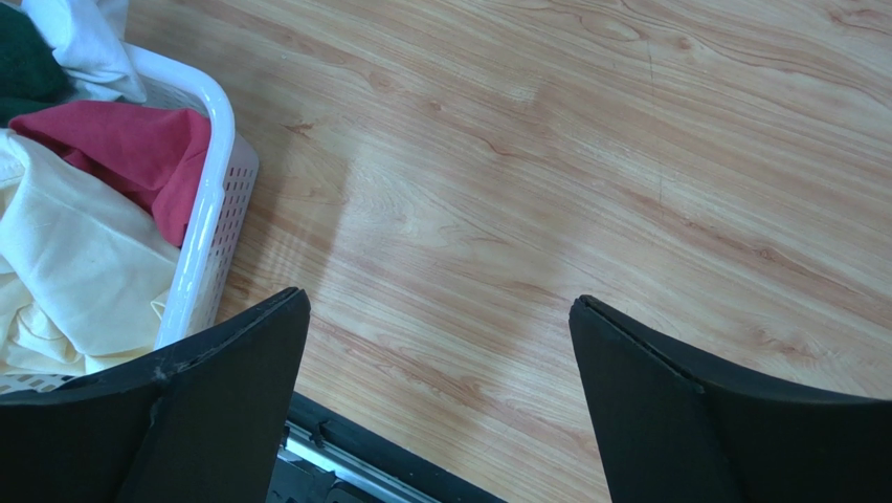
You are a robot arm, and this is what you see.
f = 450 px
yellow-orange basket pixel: No yellow-orange basket in view.
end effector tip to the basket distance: 18.2 centimeters.
